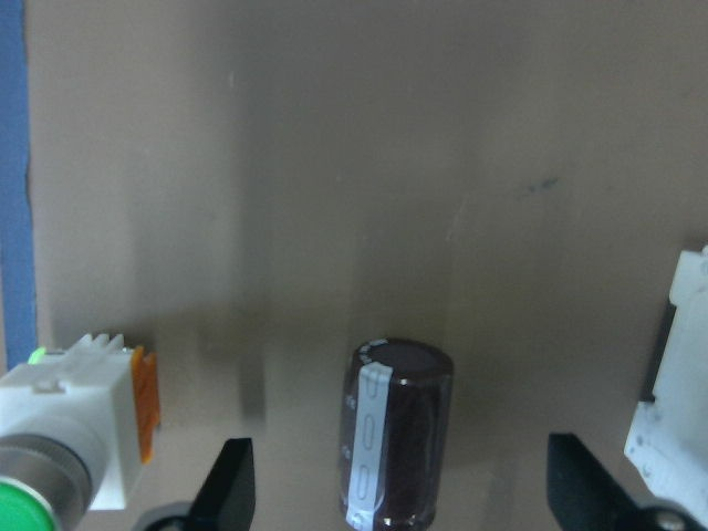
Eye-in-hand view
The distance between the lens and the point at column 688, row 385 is 6.0 in.
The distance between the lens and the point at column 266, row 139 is 5.7 in.
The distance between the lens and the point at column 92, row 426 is 5.0 in.
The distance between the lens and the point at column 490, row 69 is 5.7 in.
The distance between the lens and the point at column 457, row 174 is 5.9 in.
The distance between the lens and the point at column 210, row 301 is 6.2 in.
